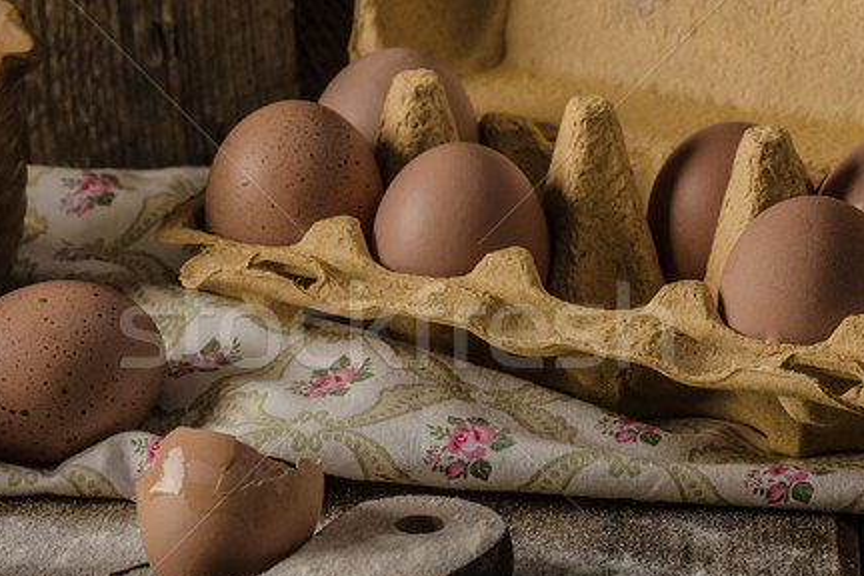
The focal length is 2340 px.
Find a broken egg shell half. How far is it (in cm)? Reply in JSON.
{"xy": [223, 511], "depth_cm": 51.7}
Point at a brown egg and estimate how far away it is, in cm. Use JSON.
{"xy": [47, 373], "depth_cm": 57.6}
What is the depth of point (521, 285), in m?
0.584
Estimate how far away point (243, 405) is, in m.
0.609
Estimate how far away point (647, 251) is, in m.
0.624
